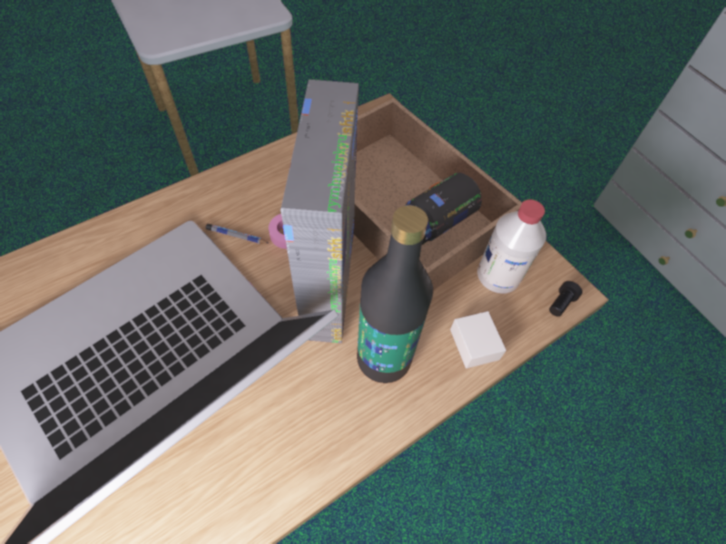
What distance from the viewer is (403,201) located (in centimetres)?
81.9

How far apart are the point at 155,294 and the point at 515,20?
87.01 inches

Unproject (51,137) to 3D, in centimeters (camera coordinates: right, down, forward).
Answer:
(-111.4, -48.2, 175.5)

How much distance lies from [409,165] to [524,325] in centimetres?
34.3

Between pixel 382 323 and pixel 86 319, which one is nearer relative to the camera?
pixel 382 323

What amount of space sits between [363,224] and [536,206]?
0.25 metres

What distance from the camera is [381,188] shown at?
2.734 ft

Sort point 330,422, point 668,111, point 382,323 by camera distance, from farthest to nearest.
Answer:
point 668,111, point 330,422, point 382,323

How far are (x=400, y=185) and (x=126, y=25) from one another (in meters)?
1.03

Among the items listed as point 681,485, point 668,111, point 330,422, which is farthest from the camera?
point 668,111

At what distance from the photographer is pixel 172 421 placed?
1.546 ft

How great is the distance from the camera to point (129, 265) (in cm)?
72.2

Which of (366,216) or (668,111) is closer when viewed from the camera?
(366,216)

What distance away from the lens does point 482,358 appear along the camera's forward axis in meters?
0.65

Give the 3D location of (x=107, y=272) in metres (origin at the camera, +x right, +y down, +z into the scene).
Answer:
(-0.372, 0.001, 0.714)

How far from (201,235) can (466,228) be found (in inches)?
16.46

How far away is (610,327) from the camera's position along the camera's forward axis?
1425mm

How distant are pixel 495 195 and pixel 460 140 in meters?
1.14

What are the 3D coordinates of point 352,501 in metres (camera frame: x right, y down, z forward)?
(-0.024, 0.540, 1.153)

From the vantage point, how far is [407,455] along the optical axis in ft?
3.98

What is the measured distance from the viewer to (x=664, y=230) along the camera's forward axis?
1.46 meters

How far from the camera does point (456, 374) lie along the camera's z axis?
663mm
